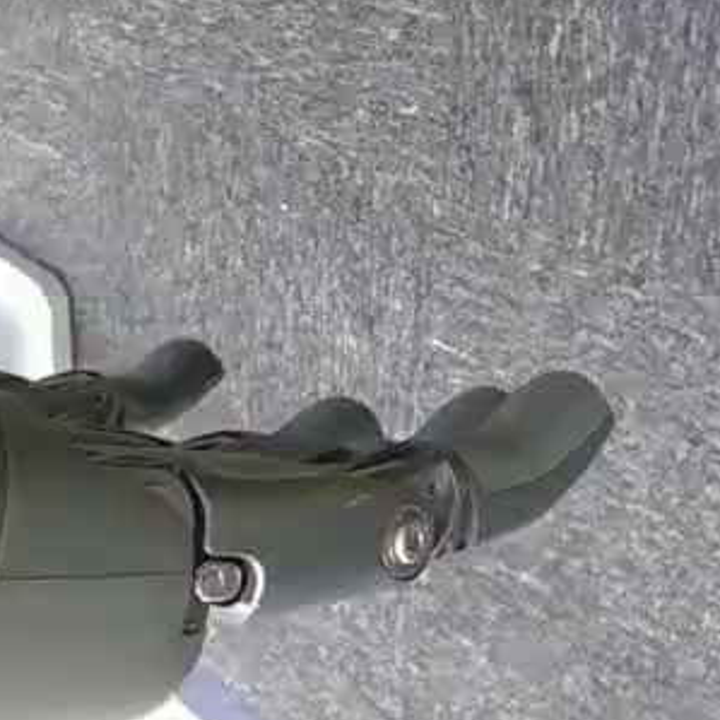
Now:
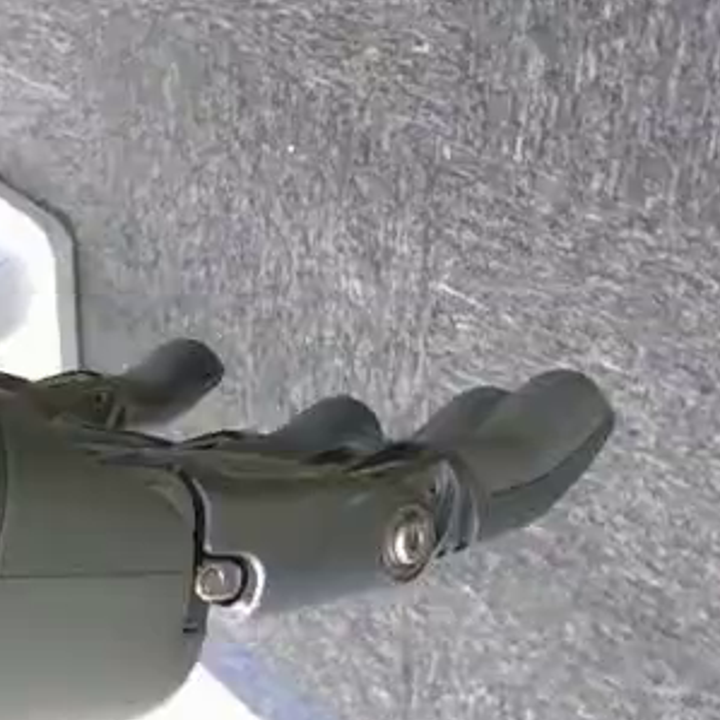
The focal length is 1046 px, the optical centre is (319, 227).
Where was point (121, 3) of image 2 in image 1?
[115, 66]
